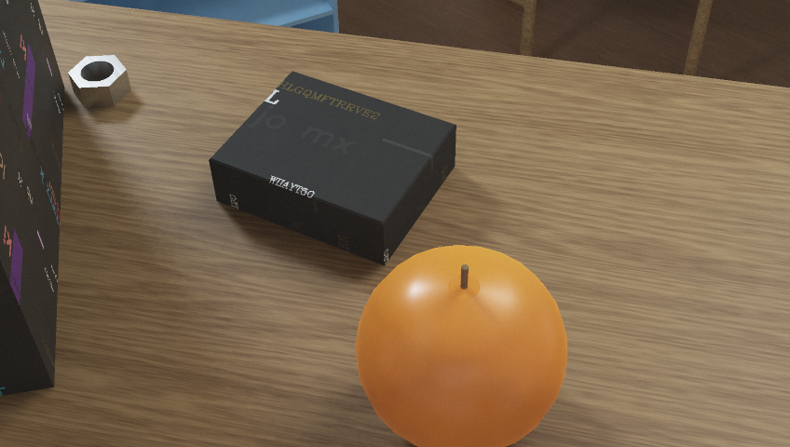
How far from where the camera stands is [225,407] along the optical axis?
41.9cm

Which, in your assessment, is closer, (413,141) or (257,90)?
(413,141)

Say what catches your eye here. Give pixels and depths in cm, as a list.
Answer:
- nut (100,81): 53.9 cm

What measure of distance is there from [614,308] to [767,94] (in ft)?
0.558

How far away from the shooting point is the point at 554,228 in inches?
19.01

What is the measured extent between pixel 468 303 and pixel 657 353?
112mm

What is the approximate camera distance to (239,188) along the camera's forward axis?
0.481 metres

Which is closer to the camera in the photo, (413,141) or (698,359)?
(698,359)

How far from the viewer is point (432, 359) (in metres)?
0.357

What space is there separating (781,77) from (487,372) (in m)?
2.387

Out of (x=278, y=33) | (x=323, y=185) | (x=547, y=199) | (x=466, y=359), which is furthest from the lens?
(x=278, y=33)

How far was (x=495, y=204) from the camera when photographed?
1.621 feet

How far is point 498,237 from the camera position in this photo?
0.479 m

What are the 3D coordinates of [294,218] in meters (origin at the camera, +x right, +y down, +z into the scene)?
(-0.045, -0.002, 0.476)

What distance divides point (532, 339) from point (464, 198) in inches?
5.67

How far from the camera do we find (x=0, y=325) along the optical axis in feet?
1.294

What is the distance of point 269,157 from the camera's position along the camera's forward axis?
0.478 metres

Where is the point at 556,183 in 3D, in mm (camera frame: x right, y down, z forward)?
(76, -19, 503)
